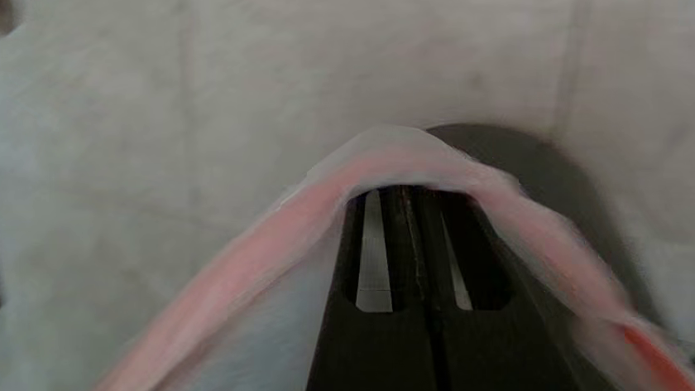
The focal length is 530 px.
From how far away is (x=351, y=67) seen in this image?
15.38 inches

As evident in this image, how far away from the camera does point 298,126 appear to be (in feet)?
1.397

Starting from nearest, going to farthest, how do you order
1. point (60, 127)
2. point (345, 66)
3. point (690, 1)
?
point (690, 1) → point (345, 66) → point (60, 127)

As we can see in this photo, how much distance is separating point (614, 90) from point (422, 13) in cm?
13.3

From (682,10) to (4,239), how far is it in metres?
0.704

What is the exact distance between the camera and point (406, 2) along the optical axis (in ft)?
1.174

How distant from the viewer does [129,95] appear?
486 millimetres

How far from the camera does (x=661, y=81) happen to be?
1.014 ft

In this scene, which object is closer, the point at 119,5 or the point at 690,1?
the point at 690,1

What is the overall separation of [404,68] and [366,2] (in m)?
0.053

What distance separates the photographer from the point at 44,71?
1.690 feet

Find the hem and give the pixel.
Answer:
[228, 265]

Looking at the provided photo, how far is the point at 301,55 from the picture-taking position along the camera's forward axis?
0.405 m

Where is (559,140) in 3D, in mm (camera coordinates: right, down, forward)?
(140, -37, 348)

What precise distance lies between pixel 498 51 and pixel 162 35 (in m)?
0.281

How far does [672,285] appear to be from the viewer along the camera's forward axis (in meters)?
0.351

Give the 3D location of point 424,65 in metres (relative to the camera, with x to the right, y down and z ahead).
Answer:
(0.053, -0.090, 0.367)

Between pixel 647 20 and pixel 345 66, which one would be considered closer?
pixel 647 20
